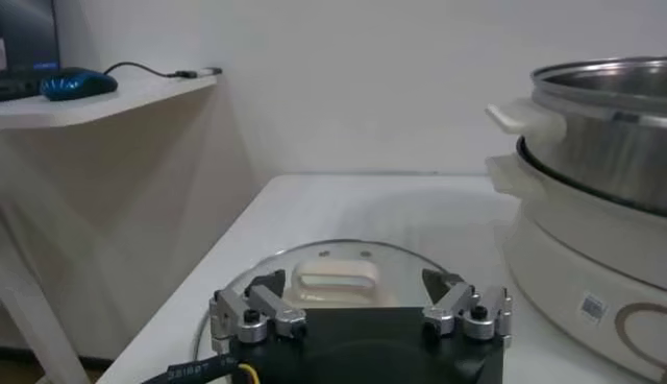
Question: Of the lid knob seen at (334, 283) and the spot at (40, 340), which has the smaller depth?
Answer: the lid knob seen at (334, 283)

Question: I'm wondering how far the lid knob seen at (334, 283) is from the spot at (275, 95).
Answer: 455 millimeters

Question: Let me know the depth of the spot at (253, 88).
Answer: 668 millimeters

Question: Give me the depth of the spot at (275, 95).
Answer: 666 millimeters

Question: From where this photo was taken, how far away is the spot at (524, 312)?
Answer: 344 millimeters

Question: The spot at (524, 312) and the spot at (401, 193): distance?
Answer: 299 millimeters

Question: Could you estimate how far the spot at (310, 91) is from the camera?
Answer: 652 millimeters

